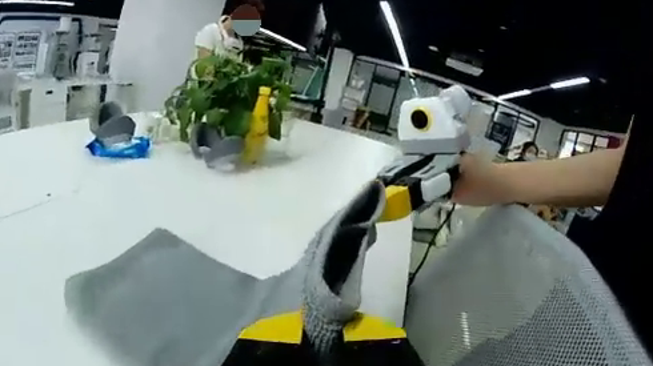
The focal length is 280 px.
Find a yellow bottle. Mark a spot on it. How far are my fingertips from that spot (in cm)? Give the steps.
Where the fingertips would meet: at (326, 291), depth ≈ 12.4 cm
Yellow bottle: at (257, 135), depth ≈ 71.9 cm
Ahead = object depth - fingertip depth = 71.9 - 12.4 = 59.5 cm
Right of the fingertips ≈ -19.3 cm
Down from the fingertips ≈ -17.6 cm
Total distance = √(ahead² + right² + down²) = √(59.5² + (-19.3)² + (-17.6)²) = 65.0 cm
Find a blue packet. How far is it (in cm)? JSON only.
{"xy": [136, 148], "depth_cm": 56.8}
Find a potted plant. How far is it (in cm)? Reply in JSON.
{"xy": [216, 95], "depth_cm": 67.4}
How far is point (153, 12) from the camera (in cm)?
232.1
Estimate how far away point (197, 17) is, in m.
2.819
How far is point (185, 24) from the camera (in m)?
2.704
